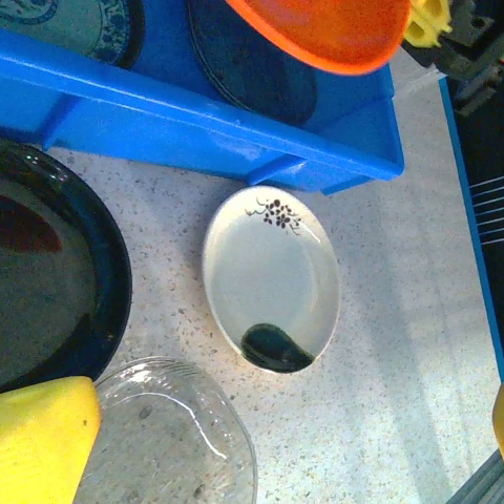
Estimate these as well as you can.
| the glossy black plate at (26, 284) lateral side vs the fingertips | left |
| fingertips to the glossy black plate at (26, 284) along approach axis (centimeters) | 11.2 |
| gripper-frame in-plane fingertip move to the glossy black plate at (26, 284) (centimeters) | left 14.1 and down 3.9 |
